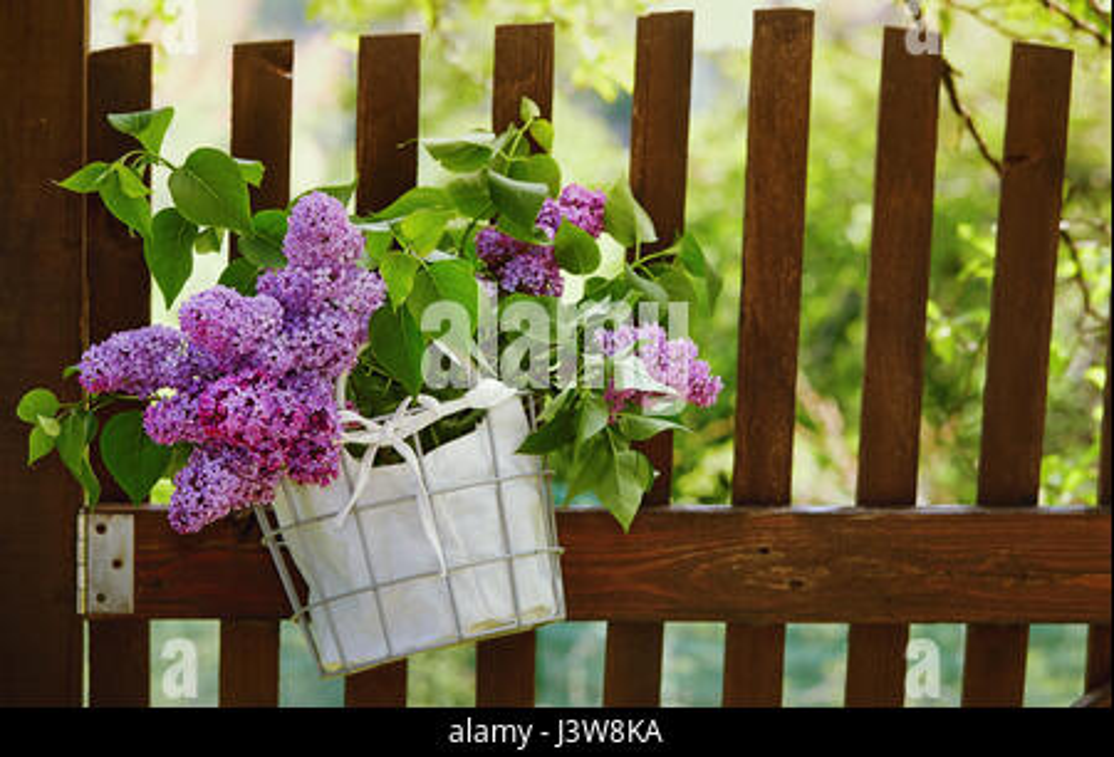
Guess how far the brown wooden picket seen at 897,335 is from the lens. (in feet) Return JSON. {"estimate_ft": 5.4}
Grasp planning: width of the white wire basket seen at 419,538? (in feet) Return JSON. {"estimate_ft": 0.7}
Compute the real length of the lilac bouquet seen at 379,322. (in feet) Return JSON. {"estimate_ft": 1.6}
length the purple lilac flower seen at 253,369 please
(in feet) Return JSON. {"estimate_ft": 0.8}
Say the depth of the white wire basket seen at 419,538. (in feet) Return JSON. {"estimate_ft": 4.5}
